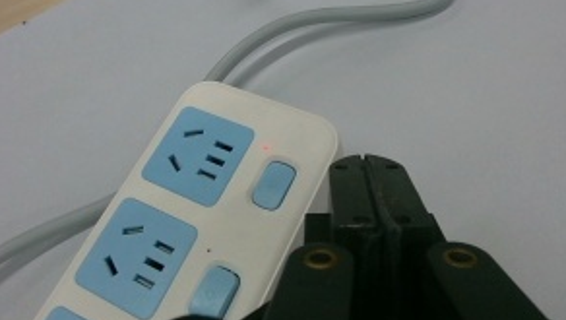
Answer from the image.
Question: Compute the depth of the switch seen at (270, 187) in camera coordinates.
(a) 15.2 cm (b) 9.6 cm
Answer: a

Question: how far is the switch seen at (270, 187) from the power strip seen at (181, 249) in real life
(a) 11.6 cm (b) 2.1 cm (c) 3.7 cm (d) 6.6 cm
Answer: c

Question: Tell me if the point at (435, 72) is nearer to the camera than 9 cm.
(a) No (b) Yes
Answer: a

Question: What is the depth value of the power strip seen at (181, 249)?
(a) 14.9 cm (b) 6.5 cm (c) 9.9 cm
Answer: a

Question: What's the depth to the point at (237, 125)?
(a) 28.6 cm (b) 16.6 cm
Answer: b

